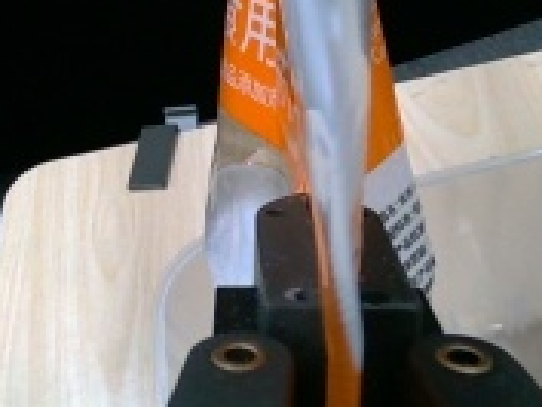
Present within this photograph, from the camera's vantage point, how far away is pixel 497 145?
32.6 centimetres

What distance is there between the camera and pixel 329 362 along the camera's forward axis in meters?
0.08

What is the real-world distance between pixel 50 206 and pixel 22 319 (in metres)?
0.07

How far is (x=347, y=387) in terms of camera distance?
77 millimetres

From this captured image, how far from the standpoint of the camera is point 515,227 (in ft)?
0.74

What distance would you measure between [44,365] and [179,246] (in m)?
0.08

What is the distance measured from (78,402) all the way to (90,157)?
0.469 ft

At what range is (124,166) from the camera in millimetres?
358

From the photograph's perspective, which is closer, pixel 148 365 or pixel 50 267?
pixel 148 365

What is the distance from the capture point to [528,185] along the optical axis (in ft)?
0.69

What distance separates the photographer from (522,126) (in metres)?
0.33

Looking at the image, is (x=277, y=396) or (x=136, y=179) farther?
(x=136, y=179)

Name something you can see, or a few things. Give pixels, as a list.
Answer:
- bag [316,62]

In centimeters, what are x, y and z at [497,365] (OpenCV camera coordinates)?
(2.4, 1.7, 7.1)

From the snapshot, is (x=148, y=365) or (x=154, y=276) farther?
(x=154, y=276)

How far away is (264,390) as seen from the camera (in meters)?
0.07

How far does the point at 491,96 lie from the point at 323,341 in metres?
0.30

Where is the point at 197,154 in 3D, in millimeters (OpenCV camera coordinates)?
(-40, -26, 355)
